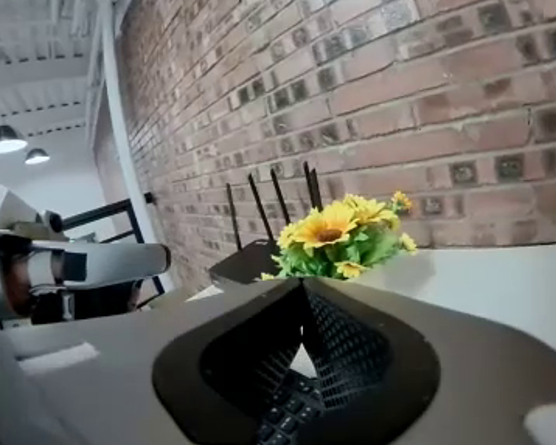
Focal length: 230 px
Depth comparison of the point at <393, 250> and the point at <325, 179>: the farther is the point at <325, 179>.
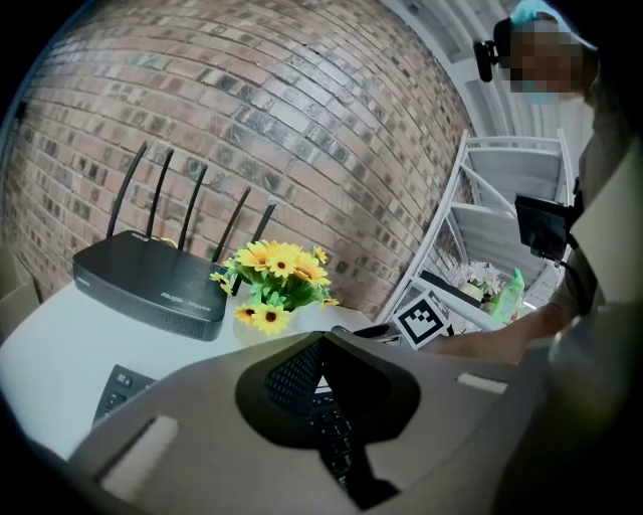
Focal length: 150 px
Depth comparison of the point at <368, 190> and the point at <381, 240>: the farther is the point at <381, 240>.
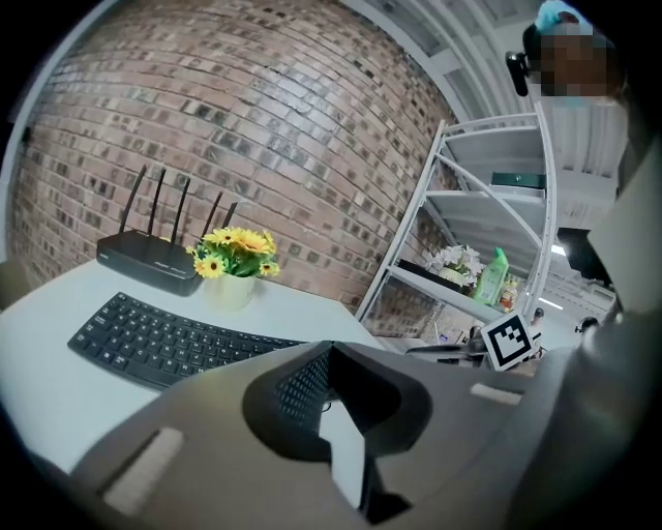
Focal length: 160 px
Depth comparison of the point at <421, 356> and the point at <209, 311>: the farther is the point at <209, 311>.
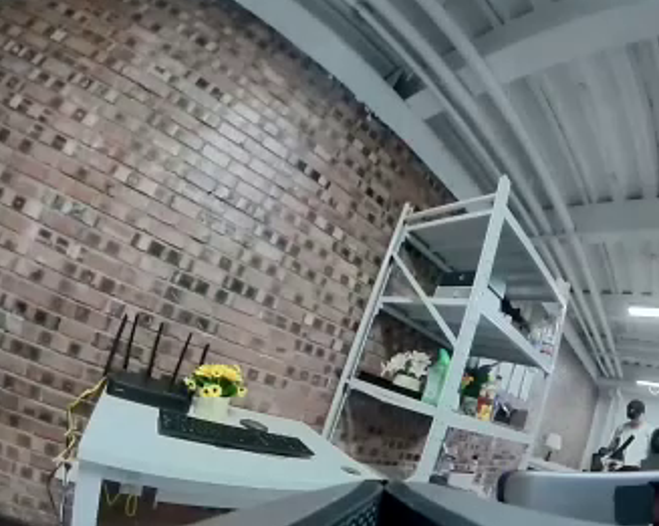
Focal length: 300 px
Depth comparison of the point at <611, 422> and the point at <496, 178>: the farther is the point at <611, 422>.
